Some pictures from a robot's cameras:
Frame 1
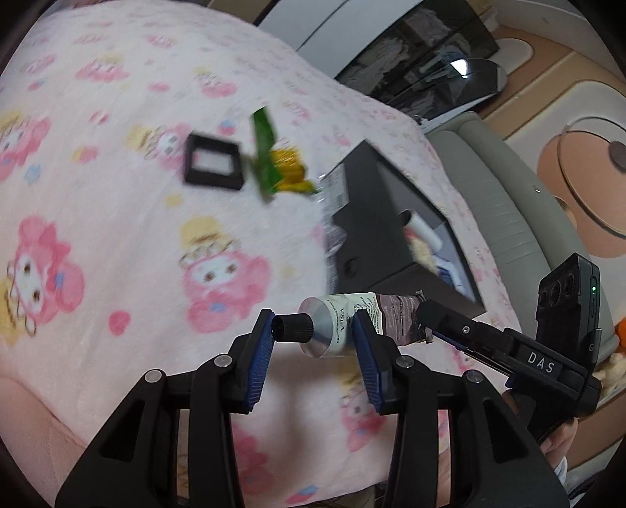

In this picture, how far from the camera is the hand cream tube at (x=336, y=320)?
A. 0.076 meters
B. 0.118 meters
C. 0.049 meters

B. 0.118 meters

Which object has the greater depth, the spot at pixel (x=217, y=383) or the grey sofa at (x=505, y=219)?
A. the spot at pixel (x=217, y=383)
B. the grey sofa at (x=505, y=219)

B. the grey sofa at (x=505, y=219)

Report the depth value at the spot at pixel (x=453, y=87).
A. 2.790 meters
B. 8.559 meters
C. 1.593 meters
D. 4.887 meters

C. 1.593 meters

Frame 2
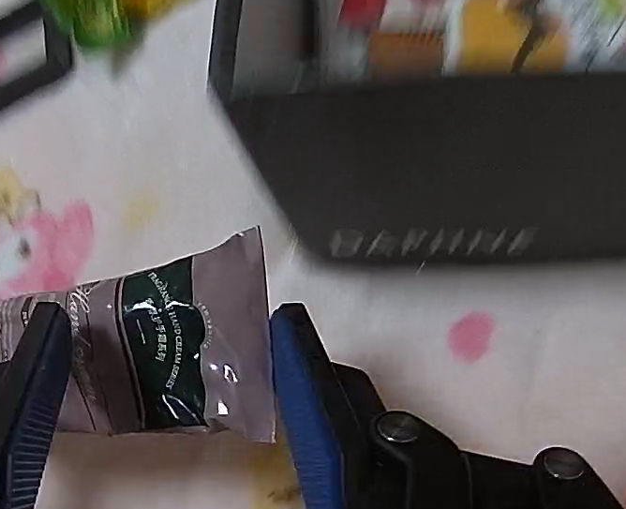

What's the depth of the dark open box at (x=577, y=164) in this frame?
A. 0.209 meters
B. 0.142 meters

B. 0.142 meters

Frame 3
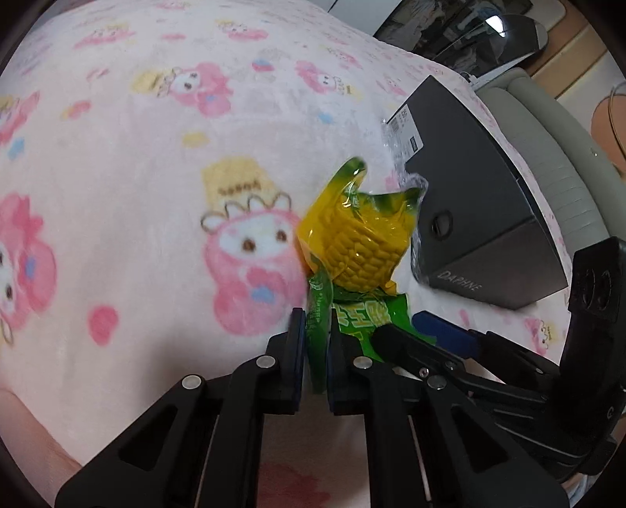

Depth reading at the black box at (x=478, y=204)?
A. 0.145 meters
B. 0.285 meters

A. 0.145 meters

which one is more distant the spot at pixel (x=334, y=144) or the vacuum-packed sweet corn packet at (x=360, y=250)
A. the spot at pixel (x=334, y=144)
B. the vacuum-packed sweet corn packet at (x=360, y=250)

A. the spot at pixel (x=334, y=144)

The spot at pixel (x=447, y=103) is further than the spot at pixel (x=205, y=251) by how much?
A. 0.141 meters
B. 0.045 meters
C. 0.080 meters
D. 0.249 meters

C. 0.080 meters

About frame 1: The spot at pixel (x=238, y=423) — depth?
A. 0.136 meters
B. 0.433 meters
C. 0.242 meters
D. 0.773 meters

A. 0.136 meters

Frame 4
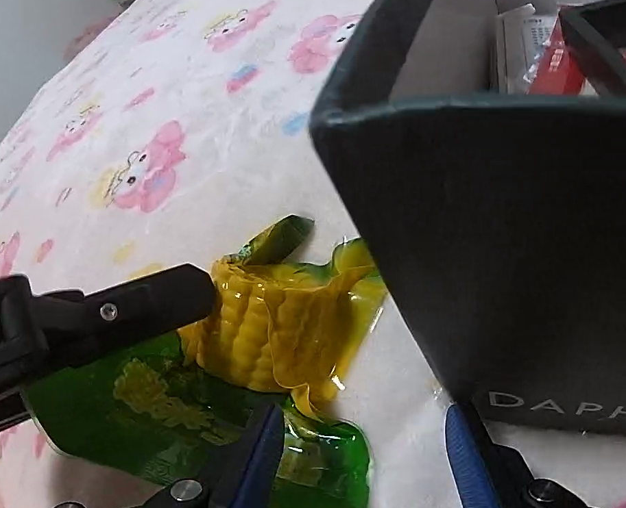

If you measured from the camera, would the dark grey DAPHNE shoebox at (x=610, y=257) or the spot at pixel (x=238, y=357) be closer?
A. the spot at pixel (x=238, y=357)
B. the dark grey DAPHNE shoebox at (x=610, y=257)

B. the dark grey DAPHNE shoebox at (x=610, y=257)

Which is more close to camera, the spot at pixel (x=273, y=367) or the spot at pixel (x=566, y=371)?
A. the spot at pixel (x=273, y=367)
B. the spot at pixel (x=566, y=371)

B. the spot at pixel (x=566, y=371)

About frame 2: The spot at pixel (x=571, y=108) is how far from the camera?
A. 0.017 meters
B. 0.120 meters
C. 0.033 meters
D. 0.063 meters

B. 0.120 meters

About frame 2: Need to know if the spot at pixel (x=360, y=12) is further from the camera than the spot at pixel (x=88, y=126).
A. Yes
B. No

B. No

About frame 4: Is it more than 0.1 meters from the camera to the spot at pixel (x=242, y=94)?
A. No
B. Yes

B. Yes

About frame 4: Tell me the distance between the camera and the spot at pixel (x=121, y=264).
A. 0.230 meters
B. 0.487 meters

A. 0.230 meters

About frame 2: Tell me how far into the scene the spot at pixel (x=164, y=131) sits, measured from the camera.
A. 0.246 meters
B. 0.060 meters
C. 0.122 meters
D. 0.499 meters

A. 0.246 meters

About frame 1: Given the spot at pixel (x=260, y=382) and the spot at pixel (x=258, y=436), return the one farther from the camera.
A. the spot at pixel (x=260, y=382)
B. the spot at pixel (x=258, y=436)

B. the spot at pixel (x=258, y=436)

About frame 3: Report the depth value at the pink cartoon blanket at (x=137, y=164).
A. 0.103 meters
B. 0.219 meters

A. 0.103 meters

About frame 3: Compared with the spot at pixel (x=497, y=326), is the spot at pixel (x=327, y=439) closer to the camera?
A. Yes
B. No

A. Yes

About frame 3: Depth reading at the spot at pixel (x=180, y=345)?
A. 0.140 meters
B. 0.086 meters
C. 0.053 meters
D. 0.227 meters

B. 0.086 meters

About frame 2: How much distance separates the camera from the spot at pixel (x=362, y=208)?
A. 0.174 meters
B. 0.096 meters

A. 0.174 meters

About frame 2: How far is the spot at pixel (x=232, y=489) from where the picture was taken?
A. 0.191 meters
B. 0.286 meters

A. 0.191 meters

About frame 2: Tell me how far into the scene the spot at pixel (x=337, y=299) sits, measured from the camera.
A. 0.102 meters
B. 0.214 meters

B. 0.214 meters

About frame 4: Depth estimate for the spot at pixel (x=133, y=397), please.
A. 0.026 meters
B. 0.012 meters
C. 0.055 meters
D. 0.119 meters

D. 0.119 meters

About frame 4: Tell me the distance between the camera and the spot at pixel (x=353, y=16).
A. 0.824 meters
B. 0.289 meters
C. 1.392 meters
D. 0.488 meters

B. 0.289 meters

